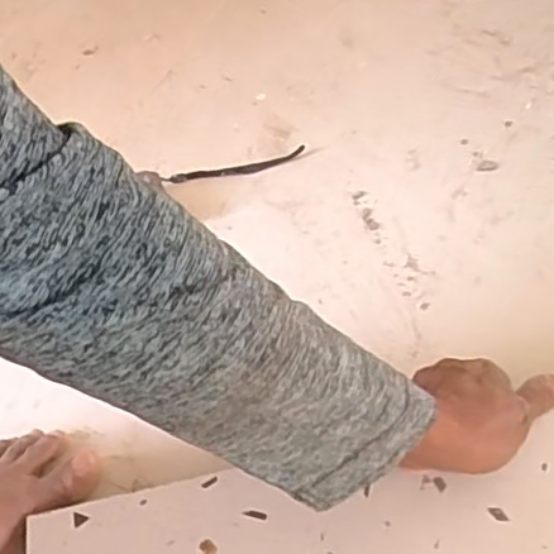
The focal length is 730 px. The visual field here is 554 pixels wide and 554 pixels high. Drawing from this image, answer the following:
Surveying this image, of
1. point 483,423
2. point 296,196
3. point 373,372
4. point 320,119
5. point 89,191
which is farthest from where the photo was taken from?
point 320,119

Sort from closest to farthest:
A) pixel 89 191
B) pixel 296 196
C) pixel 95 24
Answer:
pixel 89 191
pixel 296 196
pixel 95 24

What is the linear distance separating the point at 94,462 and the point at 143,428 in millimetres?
50

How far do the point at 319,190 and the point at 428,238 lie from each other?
129 millimetres

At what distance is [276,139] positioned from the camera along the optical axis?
81.8 centimetres

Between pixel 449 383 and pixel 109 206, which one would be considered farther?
pixel 449 383

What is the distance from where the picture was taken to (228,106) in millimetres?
883

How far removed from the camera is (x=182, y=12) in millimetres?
1050

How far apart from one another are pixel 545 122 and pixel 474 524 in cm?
47.6

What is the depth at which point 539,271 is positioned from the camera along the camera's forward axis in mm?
653

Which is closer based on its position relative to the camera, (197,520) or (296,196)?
(197,520)

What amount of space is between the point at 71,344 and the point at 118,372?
2.8 cm

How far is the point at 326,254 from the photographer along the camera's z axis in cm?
69.4

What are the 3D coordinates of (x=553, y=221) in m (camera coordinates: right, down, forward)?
(0.254, -0.051, 0.691)

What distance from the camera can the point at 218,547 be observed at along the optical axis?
0.487 metres

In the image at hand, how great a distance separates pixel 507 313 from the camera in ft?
2.058

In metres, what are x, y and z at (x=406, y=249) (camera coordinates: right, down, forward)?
(0.119, -0.025, 0.685)

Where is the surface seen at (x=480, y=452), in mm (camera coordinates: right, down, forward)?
(122, 106, 454)

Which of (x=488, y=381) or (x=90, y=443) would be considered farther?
(x=90, y=443)

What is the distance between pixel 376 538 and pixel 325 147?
449mm

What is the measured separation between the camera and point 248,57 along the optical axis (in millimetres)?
929

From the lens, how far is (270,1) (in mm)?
1049

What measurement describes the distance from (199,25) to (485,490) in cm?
75.7
